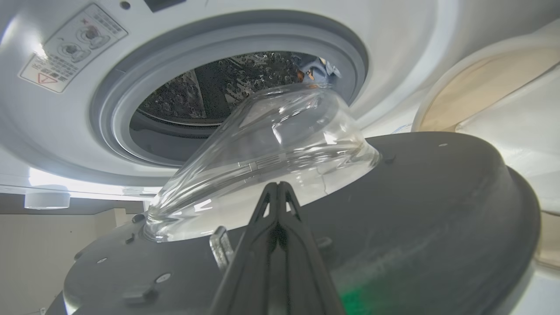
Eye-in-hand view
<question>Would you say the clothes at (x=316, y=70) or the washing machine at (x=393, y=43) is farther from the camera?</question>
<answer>clothes</answer>
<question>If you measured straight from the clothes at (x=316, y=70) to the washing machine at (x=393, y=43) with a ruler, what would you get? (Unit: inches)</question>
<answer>5.3</answer>
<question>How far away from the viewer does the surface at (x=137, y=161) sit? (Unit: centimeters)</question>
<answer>33.3</answer>
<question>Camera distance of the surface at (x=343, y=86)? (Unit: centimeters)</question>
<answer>31.5</answer>
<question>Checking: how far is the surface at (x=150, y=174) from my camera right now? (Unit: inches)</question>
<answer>15.2</answer>
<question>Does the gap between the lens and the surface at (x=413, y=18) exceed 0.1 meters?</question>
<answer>yes</answer>
